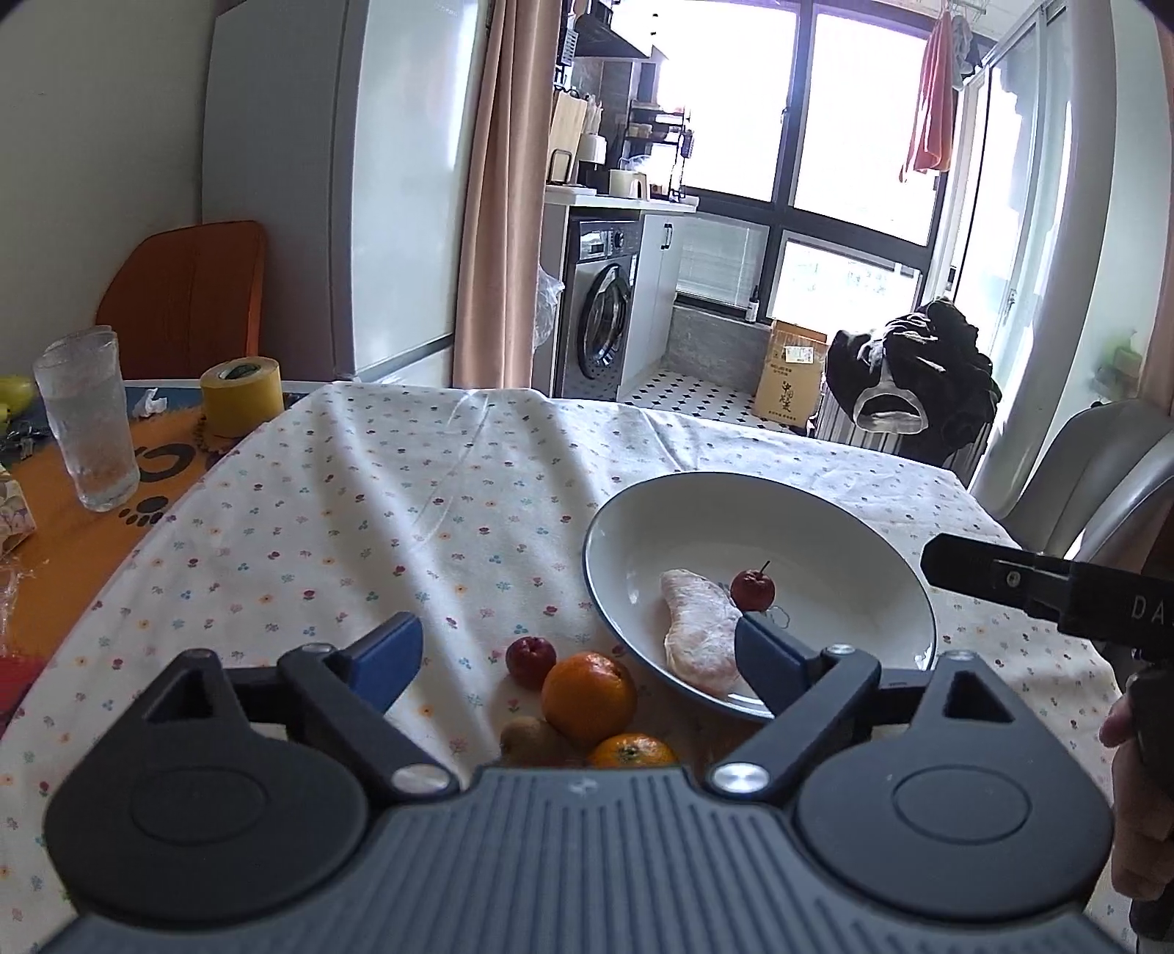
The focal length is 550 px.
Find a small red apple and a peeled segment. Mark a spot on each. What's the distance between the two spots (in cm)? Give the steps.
Small red apple: at (532, 657), depth ≈ 24.2 cm
Peeled segment: at (698, 643), depth ≈ 24.1 cm
Offset across the image ≈ 7.7 cm
Depth offset = 24.2 - 24.1 = 0.1 cm
Straight-line distance = √(offset across the image² + depth offset²) = √(7.7² + 0.1²) = 7.7 cm
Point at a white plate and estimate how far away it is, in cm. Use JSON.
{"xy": [841, 584], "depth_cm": 31.7}
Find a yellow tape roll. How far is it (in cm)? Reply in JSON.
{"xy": [242, 389], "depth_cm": 40.1}
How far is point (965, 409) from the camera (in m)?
0.971
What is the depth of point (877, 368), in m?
1.092
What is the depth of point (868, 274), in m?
2.316
